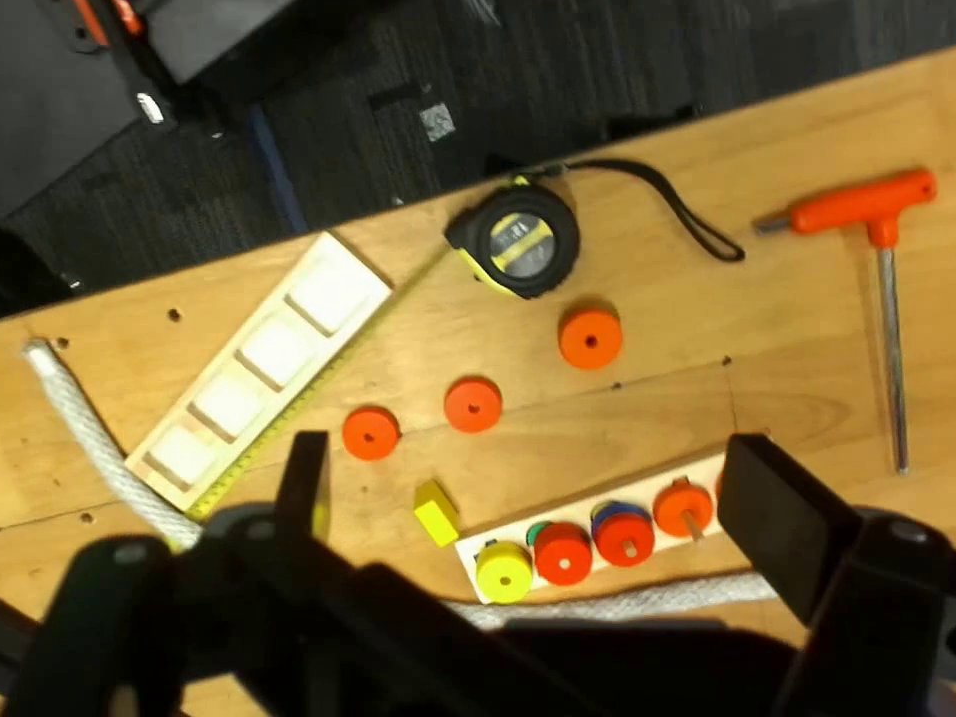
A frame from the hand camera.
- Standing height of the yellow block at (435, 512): 0.9 inches
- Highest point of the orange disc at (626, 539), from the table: 1.0 inches
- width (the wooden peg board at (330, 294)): 2.1 inches
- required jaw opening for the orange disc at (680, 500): 1.4 inches
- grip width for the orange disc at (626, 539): 1.5 inches
